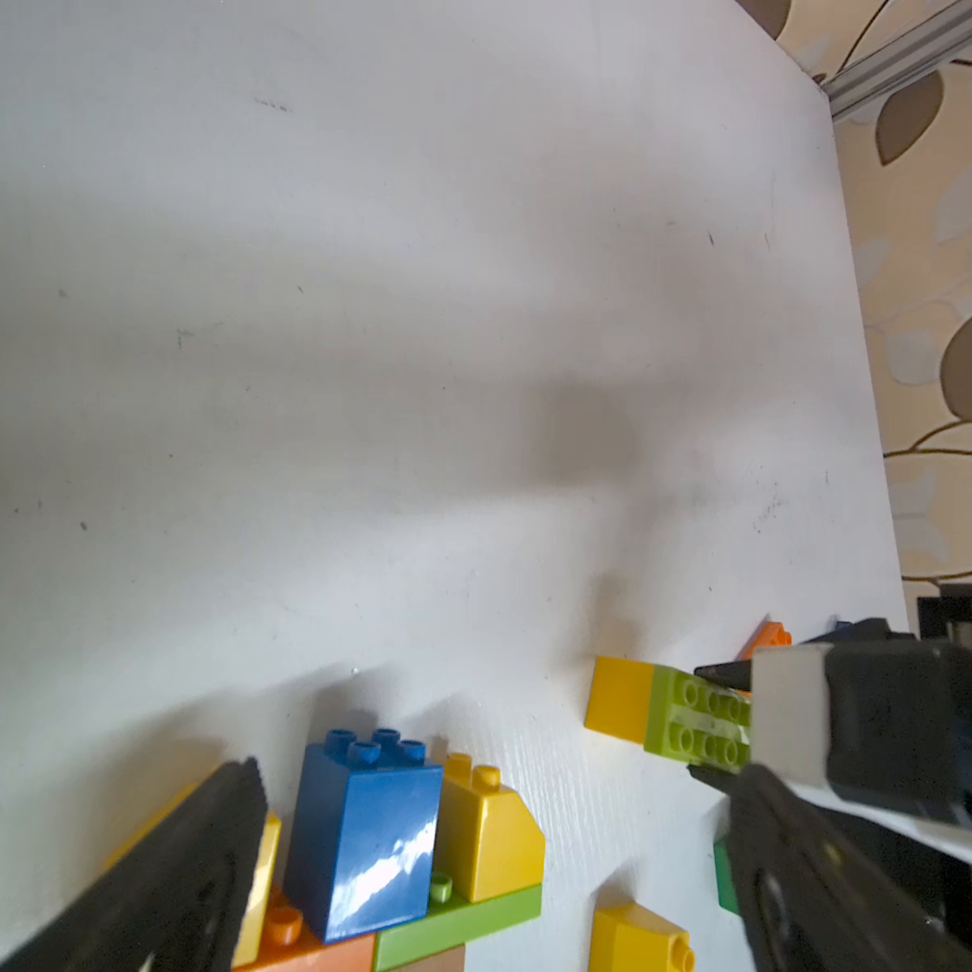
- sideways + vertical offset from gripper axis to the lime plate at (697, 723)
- 8.5 centimeters to the right and 9.9 centimeters down
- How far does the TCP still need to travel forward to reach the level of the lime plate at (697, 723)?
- ~9.9 centimeters
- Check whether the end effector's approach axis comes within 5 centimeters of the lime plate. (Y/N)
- N
